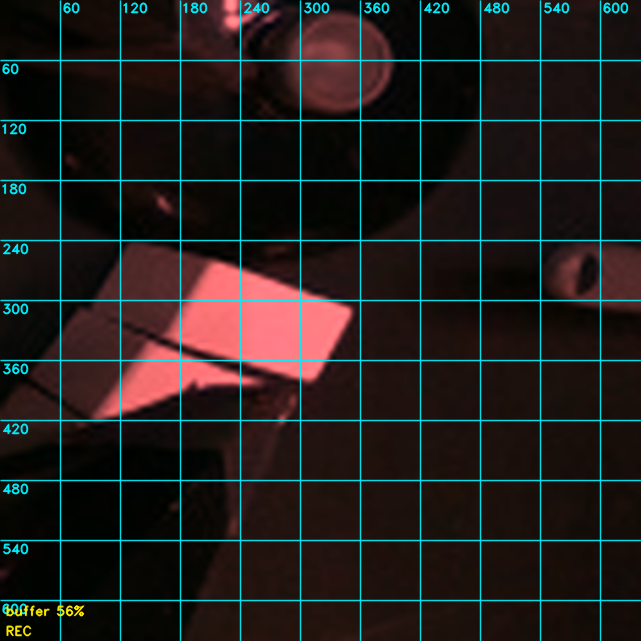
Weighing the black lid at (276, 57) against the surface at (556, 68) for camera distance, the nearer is the black lid at (276, 57).
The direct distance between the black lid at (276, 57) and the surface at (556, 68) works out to 4.2 inches.
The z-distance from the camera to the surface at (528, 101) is 11.2 inches.
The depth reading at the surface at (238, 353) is 8.2 inches.
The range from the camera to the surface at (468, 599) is 12.6 inches.
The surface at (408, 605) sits 12.1 inches from the camera.
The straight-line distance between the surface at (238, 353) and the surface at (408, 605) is 5.4 inches.
